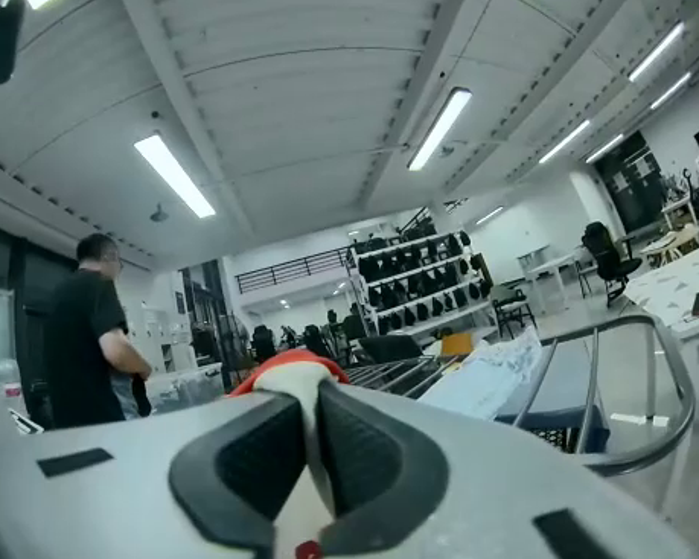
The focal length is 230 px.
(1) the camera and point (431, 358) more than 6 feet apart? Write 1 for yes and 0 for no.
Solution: 0
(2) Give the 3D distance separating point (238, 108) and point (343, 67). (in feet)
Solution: roughly 3.0 feet
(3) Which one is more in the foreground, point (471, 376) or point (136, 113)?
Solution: Point (471, 376) is nearer.
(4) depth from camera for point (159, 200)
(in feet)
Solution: 6.5 feet from the camera.
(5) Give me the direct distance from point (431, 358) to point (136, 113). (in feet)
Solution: Roughly 7.9 feet.
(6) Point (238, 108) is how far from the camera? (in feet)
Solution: Depth: 4.8 feet.
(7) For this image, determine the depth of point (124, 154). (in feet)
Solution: About 4.1 feet.
